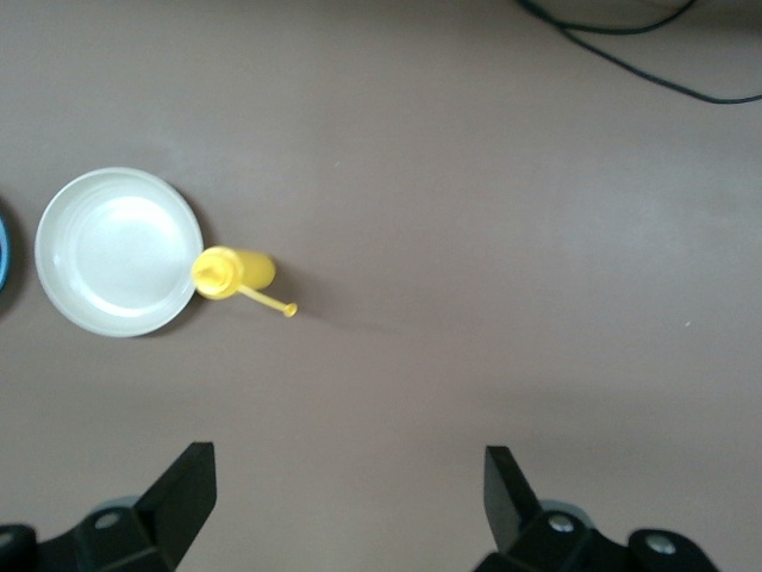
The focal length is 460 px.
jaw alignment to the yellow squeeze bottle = Left 134 mm, then up 45 mm
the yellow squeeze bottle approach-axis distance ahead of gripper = 266 mm
